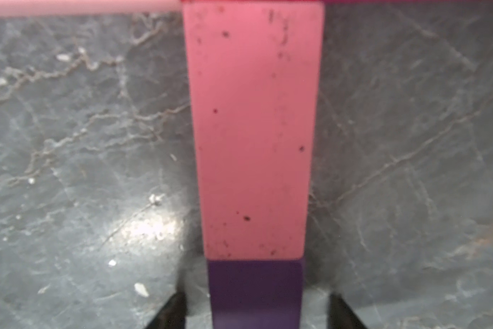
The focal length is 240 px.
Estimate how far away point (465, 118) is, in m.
0.071
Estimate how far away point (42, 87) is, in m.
0.067
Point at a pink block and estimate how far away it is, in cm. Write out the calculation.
Position in the image: (254, 43)
Endpoints: (253, 0), (253, 259)
Size in pixels = 259 - 0 = 259 px
Physical size ≈ 5.8 cm
Depth = focal length · physical size / size in pixels = 240 · 5.8 / 259 = 5.4 cm
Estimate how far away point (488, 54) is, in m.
0.065
